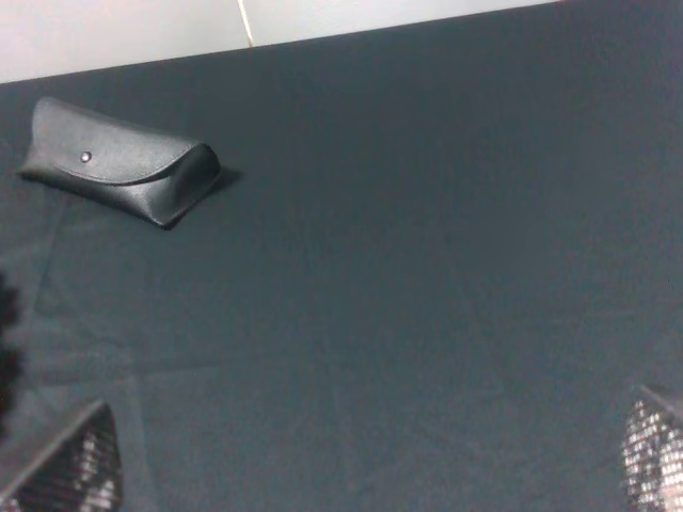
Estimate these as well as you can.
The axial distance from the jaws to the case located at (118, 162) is 0.38 metres.
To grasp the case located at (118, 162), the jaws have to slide left.
